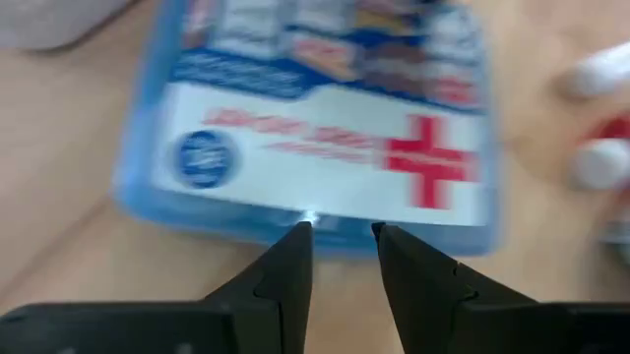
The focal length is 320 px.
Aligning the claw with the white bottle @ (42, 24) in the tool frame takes 4.7 inches to the left and 2.8 inches up.
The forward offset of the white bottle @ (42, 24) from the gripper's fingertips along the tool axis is 1.7 inches.
